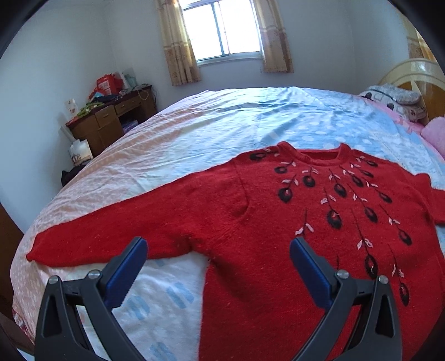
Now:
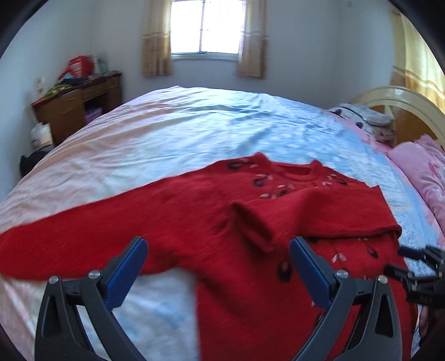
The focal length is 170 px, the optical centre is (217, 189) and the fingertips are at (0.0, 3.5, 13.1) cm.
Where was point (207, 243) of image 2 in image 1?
[223, 228]
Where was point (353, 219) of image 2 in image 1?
[383, 202]
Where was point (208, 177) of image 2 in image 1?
[231, 169]
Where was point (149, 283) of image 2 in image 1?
[167, 265]
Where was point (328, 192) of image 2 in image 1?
[355, 175]
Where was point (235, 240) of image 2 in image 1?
[251, 224]
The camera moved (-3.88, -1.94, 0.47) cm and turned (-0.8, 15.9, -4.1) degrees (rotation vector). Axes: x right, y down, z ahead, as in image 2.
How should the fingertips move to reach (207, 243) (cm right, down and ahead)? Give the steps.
In image 1: (223, 228)
Lens distortion: small
Corrected for the turn = (223, 228) rotated by (0.8, -15.9, 4.1) degrees = (172, 225)
Shift in x = 172 - 207 = -35 px
Pixels from centre = 172 - 217 = -45 px
Depth = (focal length * move right - pixels from centre * move ahead) / shift = (170 * (-3.88) - (-45) * 0.47) / (-35) = (-659.6 - (-21.15)) / (-35) = -638.45 / (-35) = 18.2 cm
Right of the camera ~ -1.1 cm
Down from the camera ~ 6.0 cm
Offset = (right, down, depth) - fingertips = (-1.1, 6.0, 18.2) - (0.0, 3.5, 13.1) = (-1.1, 2.5, 5.1) cm
If I closed now, would that point be between the fingertips? no
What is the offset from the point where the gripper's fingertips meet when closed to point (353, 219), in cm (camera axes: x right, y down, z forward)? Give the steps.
In image 1: (383, 202)
Lens distortion: too large to triangulate
Depth ~ 20.8 cm
Right of the camera ~ 22.2 cm
Down from the camera ~ 5.0 cm
Offset = (right, down, depth) - fingertips = (22.2, 5.0, 20.8) - (0.0, 3.5, 13.1) = (22.2, 1.5, 7.7) cm
If I closed now, would that point be between the fingertips? no
